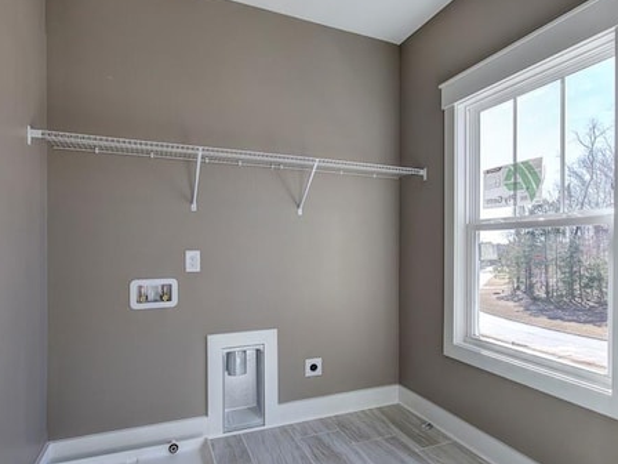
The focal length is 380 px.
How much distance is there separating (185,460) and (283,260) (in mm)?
1207

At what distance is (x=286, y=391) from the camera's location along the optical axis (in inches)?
91.4

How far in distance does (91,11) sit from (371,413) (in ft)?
9.37

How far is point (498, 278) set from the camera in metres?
2.00

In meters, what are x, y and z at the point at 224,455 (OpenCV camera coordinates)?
(-0.45, 1.19, 1.95)

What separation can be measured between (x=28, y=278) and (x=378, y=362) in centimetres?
209

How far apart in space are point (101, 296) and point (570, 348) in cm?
226

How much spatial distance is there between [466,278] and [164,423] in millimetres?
1897

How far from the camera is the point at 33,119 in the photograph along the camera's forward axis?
1.76 m

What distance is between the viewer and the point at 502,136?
6.58ft

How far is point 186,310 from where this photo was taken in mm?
2119

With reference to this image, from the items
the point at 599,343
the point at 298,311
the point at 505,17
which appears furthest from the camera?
the point at 298,311

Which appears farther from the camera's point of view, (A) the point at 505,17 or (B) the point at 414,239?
(B) the point at 414,239

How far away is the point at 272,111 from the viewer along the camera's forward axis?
2377 mm

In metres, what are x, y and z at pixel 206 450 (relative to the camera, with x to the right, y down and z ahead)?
(-0.54, 1.16, 1.94)

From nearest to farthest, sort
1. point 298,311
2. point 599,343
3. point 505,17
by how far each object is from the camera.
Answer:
point 599,343
point 505,17
point 298,311

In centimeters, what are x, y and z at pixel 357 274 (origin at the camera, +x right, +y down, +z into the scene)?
(34, 30, 257)

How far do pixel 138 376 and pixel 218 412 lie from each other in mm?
497

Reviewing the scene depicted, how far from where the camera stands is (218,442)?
2074mm

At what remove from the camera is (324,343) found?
2446mm

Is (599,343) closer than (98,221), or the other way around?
(599,343)

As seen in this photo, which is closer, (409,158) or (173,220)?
(173,220)

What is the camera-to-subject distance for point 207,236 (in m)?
2.18
